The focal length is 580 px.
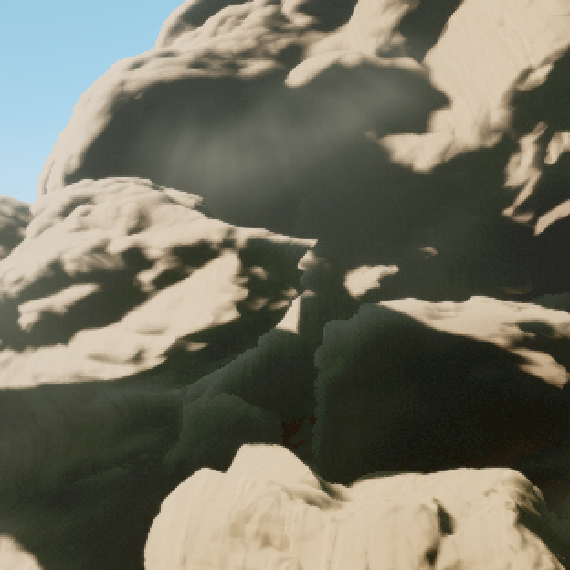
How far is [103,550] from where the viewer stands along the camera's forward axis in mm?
35327

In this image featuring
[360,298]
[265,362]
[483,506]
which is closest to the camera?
[483,506]

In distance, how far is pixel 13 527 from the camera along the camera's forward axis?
34.8 meters

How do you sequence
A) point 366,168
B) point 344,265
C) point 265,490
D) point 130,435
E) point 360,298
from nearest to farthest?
point 265,490 → point 130,435 → point 360,298 → point 344,265 → point 366,168

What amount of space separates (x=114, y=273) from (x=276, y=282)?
11041 mm

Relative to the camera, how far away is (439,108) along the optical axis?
240ft

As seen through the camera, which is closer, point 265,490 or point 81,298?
point 265,490

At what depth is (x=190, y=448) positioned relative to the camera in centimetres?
4529

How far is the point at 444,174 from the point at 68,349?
50.6m

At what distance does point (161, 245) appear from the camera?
1511 inches

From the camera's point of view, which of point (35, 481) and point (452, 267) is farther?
point (452, 267)

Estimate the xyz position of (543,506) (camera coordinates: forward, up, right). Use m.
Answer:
(24.36, -8.38, 10.11)

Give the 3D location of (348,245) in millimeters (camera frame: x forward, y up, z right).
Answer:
(70195, 5109, 7620)

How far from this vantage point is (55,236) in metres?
43.2

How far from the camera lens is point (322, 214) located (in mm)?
73905

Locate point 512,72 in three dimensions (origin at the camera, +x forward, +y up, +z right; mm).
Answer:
(62849, 24363, 26011)

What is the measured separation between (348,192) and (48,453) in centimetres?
4842

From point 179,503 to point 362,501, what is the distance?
6.89 m

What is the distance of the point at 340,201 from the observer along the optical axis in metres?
74.3

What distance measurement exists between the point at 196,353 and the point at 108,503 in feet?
39.9

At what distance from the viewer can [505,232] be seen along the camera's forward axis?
213ft

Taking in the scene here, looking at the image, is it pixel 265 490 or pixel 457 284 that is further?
pixel 457 284

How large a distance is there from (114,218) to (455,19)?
56986mm
